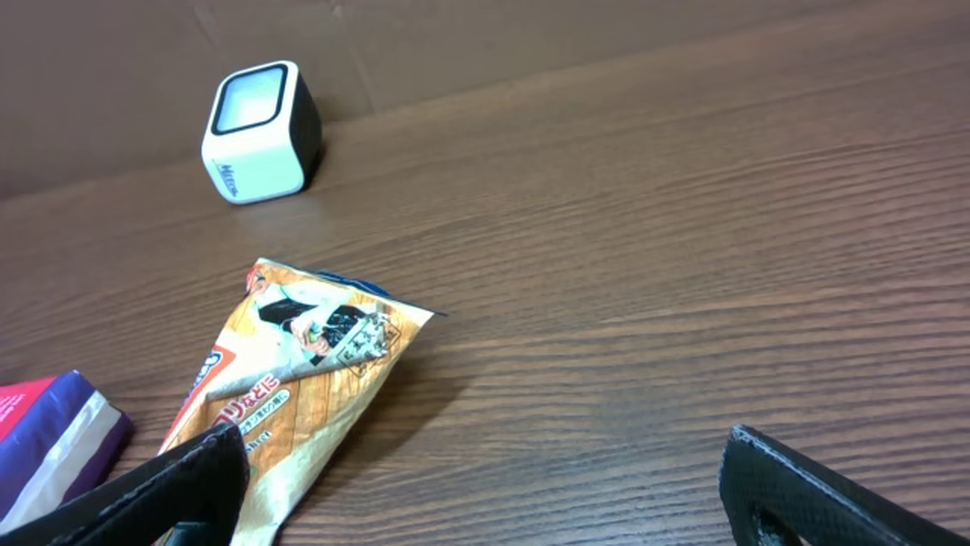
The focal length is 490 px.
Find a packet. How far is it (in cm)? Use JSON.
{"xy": [319, 332], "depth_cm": 21.6}
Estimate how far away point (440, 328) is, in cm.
29.1
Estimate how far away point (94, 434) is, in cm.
26.3
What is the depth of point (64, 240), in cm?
52.0
